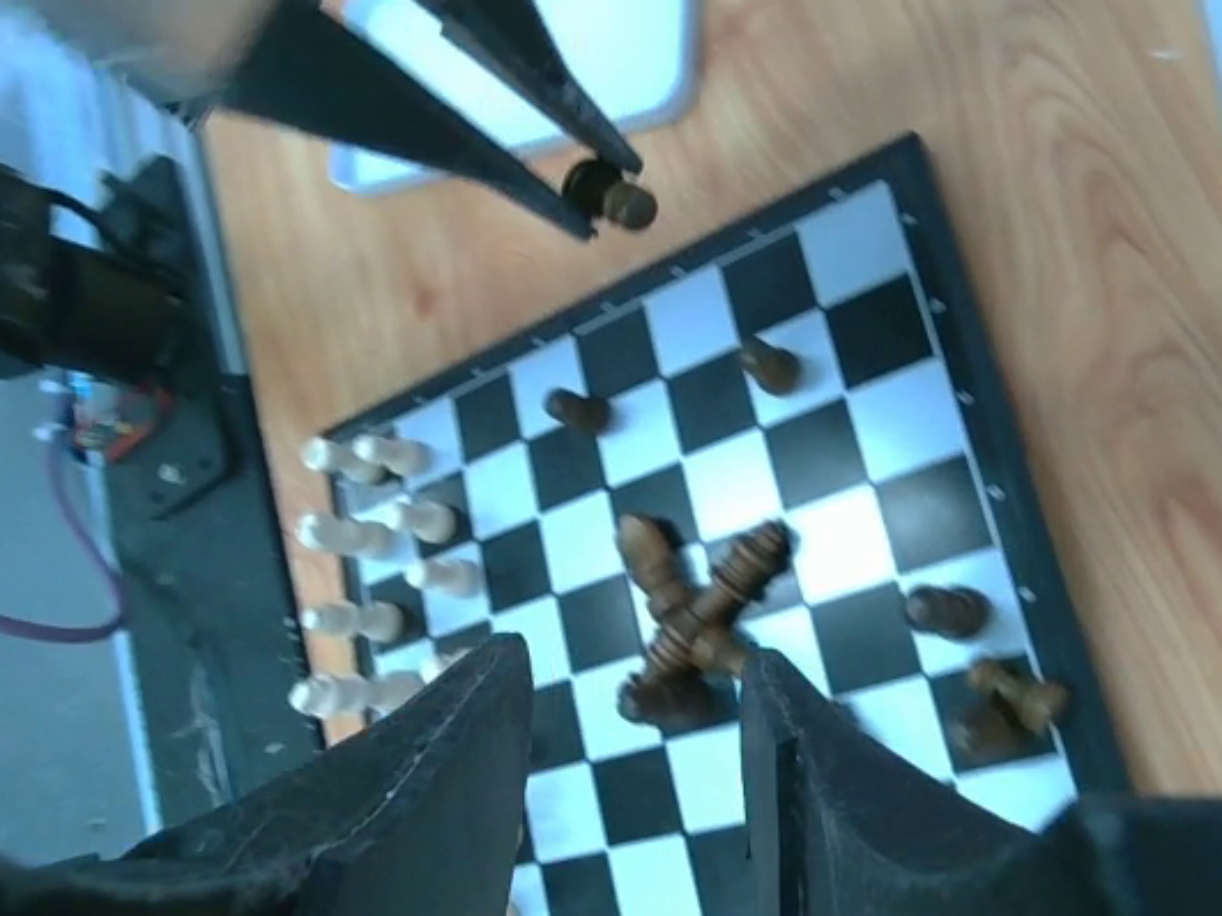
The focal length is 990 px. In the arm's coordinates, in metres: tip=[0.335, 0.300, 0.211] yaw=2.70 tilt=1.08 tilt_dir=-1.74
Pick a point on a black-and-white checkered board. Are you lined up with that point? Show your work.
Black-and-white checkered board: at (873, 456)
Where the gripper would land, going straight down: (913, 668)
Offset right in the picture ≈ -0.011 m
Offset up in the picture ≈ 0.068 m
Picture right, in the arm's axes = (cos(yaw), sin(yaw)) = (cos(2.70), sin(2.70)) = (-0.904, 0.427)
Picture up, in the arm's axes = (-sin(yaw), cos(yaw)) = (-0.427, -0.904)
Move = offset right · picture right + offset up · picture up = -0.011 · (-0.904, 0.427) + 0.068 · (-0.427, -0.904) = (-0.019, -0.066) m
New position = tip + move = (0.335, 0.300) + (-0.019, -0.066) = (0.316, 0.234) m
Length of the move = √((-0.019)² + (-0.066)²) = 0.069 m
Lined up (within 0.02 m)? 0.069 ≥ 0.02, so no
